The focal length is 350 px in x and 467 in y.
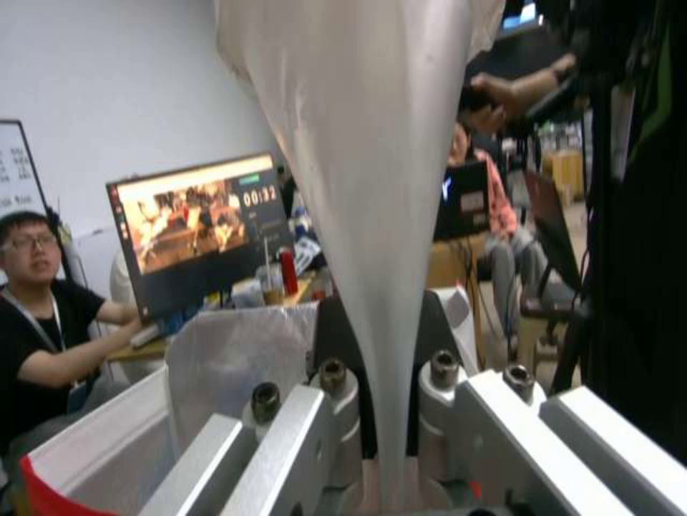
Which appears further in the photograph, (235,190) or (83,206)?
(83,206)

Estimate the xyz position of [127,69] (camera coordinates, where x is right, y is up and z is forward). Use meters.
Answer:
(-1.874, 1.256, 3.012)

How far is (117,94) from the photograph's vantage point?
289.4 cm

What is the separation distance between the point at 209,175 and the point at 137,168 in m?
2.164

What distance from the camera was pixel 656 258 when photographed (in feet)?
1.818

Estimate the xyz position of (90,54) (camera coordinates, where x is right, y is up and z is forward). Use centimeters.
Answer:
(-197.9, 122.4, 270.8)

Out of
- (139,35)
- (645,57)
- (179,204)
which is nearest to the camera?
(645,57)

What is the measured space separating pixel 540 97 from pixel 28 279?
5.845ft

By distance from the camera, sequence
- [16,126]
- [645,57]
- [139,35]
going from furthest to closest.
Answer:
[139,35]
[16,126]
[645,57]

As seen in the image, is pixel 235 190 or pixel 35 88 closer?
pixel 235 190

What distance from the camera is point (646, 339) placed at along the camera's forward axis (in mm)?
586

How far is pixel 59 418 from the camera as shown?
4.536 ft

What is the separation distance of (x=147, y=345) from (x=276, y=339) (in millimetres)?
1182

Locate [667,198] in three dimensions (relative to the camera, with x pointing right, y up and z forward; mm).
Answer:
(501, 74, 532)

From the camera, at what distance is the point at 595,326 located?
0.679 metres

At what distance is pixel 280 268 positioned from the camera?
1386 mm

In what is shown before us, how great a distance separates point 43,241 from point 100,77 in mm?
1896

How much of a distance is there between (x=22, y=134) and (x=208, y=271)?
1.867 meters

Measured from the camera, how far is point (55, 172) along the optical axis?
2.371 m

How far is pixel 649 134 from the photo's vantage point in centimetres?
55.2

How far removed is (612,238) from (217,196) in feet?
3.890

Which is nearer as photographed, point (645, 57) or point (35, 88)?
point (645, 57)

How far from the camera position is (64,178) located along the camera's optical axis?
242.6cm
